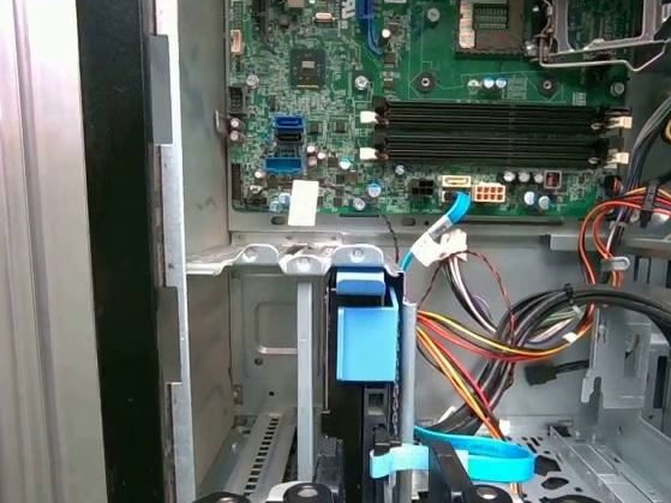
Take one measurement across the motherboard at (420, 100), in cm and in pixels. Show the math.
Real size ≈ 24.1 cm
Edges: (227, 100), (623, 100)
Apparent size = 623 − 227 = 396 px
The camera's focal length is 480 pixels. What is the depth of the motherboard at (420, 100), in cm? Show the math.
Depth = focal length × real size ÷ apparent size = 480 × 24.1 ÷ 396 = 29.2 cm
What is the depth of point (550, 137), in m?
0.288
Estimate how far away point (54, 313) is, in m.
0.322
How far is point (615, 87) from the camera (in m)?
0.285
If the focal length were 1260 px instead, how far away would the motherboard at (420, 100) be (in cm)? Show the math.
Depth = focal length × real size ÷ apparent size = 1260 × 24.1 ÷ 396 = 76.7 cm
